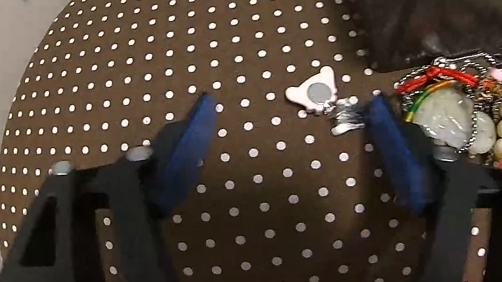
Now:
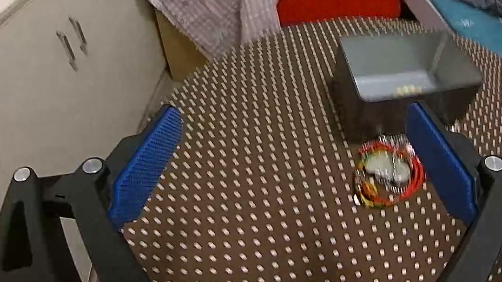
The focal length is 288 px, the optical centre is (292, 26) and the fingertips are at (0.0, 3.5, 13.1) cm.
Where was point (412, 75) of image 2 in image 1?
out of view
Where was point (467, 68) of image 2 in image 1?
out of view
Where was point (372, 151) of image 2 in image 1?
[423, 91]
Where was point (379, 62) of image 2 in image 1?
out of view
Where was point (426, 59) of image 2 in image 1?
out of view
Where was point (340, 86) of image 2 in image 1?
out of view
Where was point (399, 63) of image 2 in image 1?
out of view
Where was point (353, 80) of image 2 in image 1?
out of view
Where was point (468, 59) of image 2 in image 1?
out of view
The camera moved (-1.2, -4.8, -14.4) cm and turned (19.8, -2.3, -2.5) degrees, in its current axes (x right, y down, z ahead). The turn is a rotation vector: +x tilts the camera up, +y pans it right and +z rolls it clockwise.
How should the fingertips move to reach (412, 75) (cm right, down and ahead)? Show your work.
Same point in image 1: out of view, so can't triangulate
Estimated depth ≈ 34.1 cm
Right of the camera ≈ 15.3 cm
Down from the camera ≈ 6.3 cm
Offset = (right, down, depth) - fingertips = (15.3, 6.3, 34.1) - (0.0, 3.5, 13.1) = (15.3, 2.8, 21.0) cm
If I closed now, would that point be between the fingertips? no
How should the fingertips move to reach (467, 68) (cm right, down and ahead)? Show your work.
Same point in image 1: out of view, so can't triangulate
Estimated depth ≈ 26.6 cm
Right of the camera ≈ 18.8 cm
Down from the camera ≈ 4.6 cm
Offset = (right, down, depth) - fingertips = (18.8, 4.6, 26.6) - (0.0, 3.5, 13.1) = (18.8, 1.1, 13.5) cm
If I closed now, would that point be between the fingertips? no
